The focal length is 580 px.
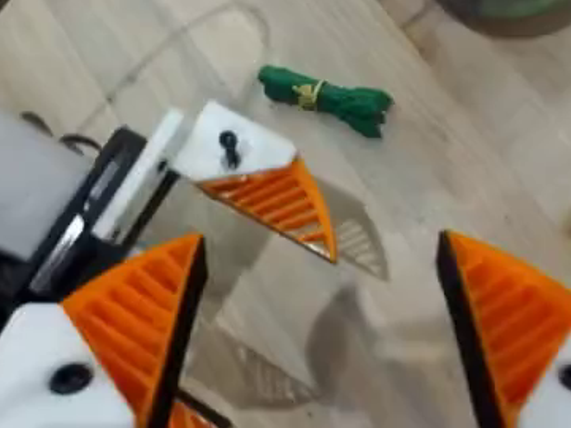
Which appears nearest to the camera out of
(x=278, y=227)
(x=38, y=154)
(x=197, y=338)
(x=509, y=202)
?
(x=38, y=154)

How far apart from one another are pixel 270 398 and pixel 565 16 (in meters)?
0.359

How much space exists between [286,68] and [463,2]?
5.73 inches

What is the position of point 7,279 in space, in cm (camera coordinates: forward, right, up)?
(28.9, -13.6, -3.2)

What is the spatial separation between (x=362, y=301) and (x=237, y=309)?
9.9 centimetres

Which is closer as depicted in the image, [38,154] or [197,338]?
[38,154]

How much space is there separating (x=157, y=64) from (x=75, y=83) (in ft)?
0.264

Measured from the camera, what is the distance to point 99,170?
287 mm

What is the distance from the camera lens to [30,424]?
4.83 inches

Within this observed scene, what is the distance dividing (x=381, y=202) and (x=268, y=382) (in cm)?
16.3

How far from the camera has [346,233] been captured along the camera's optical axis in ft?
1.450

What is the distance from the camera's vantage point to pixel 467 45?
0.434 metres

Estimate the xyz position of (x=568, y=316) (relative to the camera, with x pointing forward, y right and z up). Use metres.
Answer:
(0.123, 0.062, -0.022)

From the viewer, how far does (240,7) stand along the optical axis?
1.605 ft

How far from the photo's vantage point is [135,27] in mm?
515

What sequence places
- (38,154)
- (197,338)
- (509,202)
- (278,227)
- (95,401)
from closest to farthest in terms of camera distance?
(95,401) → (38,154) → (278,227) → (509,202) → (197,338)

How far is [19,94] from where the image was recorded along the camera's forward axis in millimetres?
539

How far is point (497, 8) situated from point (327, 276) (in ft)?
0.736

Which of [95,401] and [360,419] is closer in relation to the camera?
[95,401]

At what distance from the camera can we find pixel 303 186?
0.297m

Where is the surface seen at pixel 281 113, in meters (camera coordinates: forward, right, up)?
(0.468, -0.003, 0.081)

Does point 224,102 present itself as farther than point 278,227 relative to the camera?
Yes

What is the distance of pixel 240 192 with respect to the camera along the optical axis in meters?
0.297
